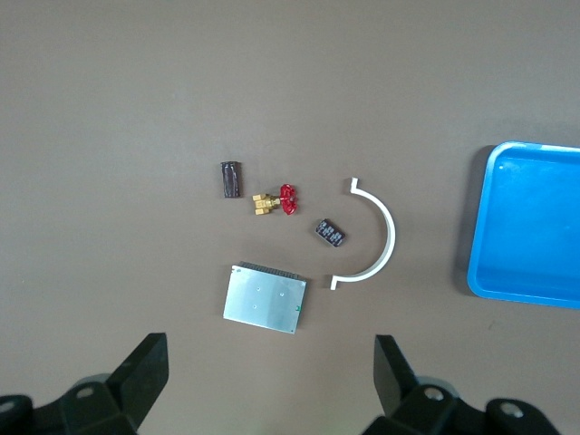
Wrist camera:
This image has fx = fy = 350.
Compute the depth of the red valve in camera coordinates. I need it in inches. No need to be exact.
=> Close to 23 inches.
